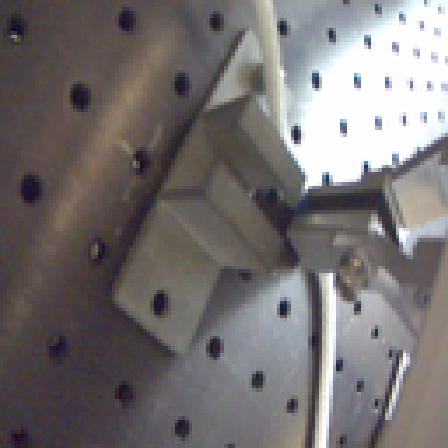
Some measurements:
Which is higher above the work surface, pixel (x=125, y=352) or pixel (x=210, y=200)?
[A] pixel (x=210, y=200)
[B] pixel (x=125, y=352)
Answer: A
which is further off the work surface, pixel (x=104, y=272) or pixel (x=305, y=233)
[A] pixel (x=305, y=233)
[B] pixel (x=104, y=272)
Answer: A
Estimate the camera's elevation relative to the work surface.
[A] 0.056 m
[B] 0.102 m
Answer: B
